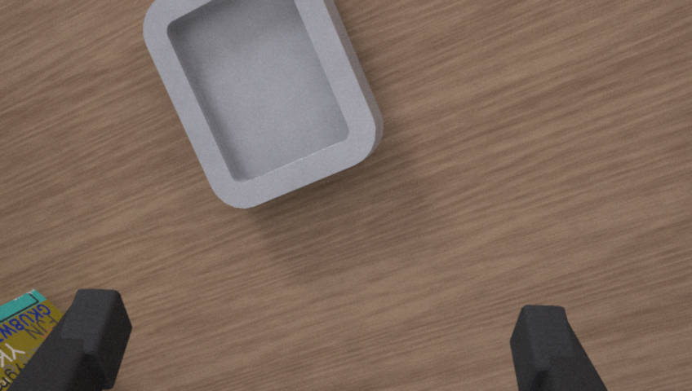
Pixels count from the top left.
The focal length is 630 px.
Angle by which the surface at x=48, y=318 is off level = 90°
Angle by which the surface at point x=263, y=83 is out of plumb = 90°
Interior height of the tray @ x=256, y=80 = 0.3 inches
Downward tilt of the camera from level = 73°
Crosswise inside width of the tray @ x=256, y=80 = 1.8 inches
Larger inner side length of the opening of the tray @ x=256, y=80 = 2.4 inches
